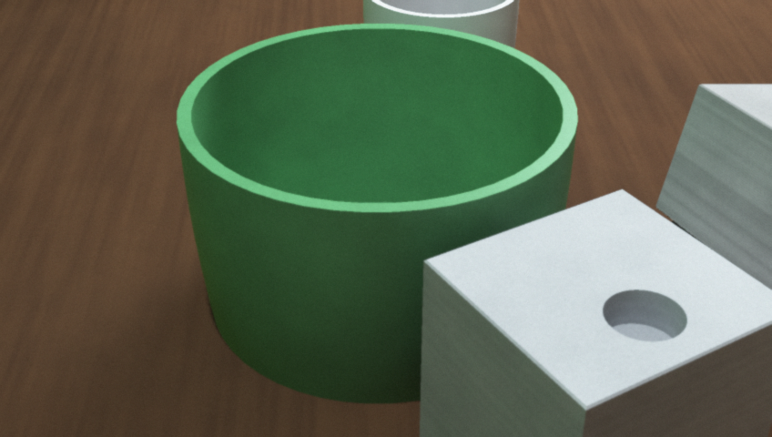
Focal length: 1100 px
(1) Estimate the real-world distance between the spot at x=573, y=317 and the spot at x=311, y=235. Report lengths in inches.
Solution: 3in
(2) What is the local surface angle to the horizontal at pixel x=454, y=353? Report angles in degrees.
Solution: 90 degrees
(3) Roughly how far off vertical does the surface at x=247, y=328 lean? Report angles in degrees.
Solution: 6 degrees
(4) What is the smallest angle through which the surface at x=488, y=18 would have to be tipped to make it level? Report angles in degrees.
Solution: 90 degrees
